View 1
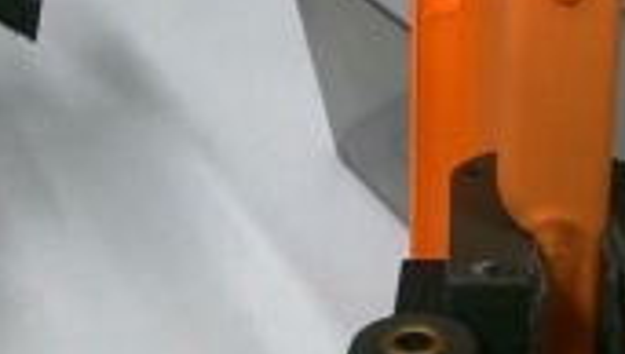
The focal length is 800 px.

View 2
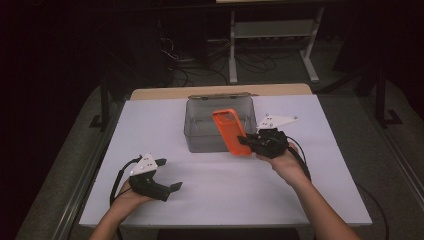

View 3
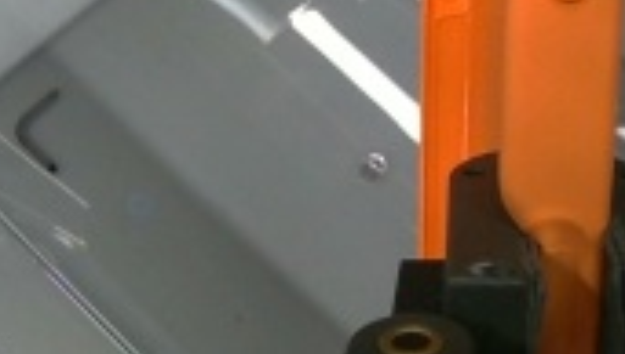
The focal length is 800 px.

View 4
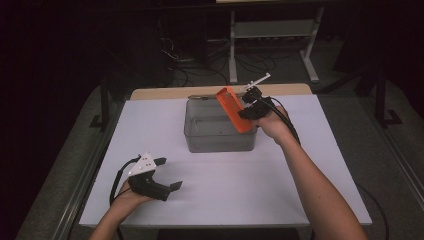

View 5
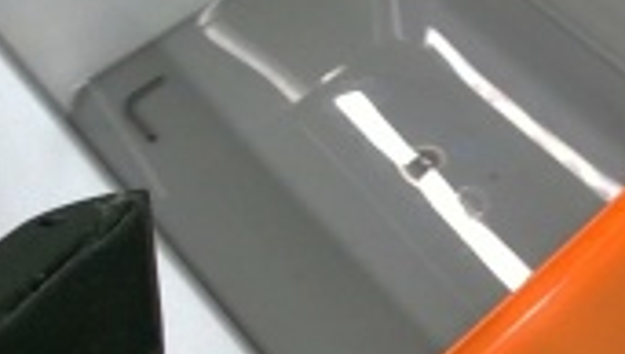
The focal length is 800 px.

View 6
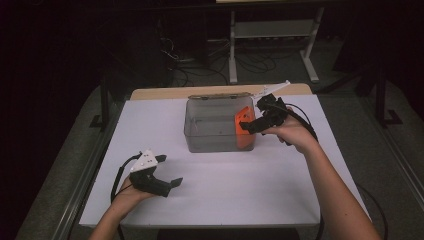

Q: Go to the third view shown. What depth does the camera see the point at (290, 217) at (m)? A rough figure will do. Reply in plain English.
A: That's 0.24 meters.
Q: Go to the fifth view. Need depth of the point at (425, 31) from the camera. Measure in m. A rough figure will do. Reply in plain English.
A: I'd estimate 0.30 meters.
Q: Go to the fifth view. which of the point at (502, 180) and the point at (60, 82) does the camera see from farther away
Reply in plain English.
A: My answer is the point at (60, 82).
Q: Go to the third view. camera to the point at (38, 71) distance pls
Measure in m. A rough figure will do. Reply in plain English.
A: Around 0.27 meters.
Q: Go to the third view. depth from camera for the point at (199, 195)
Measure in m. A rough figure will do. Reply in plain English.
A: The point at (199, 195) sits about 0.25 meters away.
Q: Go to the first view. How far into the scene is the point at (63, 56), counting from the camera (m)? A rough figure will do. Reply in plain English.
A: Somewhere near 0.39 meters.
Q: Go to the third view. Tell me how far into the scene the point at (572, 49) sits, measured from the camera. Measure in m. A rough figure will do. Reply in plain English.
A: That's 0.07 meters.
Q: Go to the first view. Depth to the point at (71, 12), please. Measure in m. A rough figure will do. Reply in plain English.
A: Estimated at 0.42 meters.
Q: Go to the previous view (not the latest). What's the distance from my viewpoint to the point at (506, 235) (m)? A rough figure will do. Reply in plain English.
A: I'd say 0.25 meters.
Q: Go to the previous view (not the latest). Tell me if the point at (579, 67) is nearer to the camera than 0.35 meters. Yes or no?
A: Yes.
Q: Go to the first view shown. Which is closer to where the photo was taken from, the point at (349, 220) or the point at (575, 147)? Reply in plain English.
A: the point at (575, 147)
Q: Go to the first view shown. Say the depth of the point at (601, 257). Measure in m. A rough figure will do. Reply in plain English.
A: 0.08 meters from the camera.
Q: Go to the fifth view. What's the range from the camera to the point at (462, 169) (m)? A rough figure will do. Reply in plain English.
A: Roughly 0.27 meters from the viewpoint.
